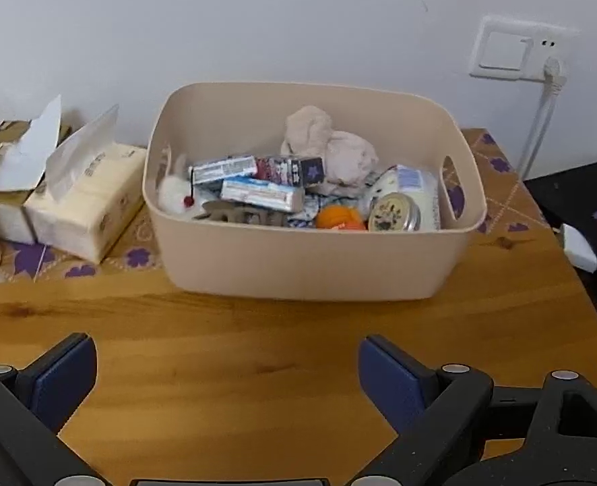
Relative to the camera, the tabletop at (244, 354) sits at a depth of 44.1 cm.
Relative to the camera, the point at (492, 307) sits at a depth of 48.7 cm.
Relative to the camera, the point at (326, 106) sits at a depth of 52.4 cm.
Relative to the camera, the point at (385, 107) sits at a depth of 51.6 cm.
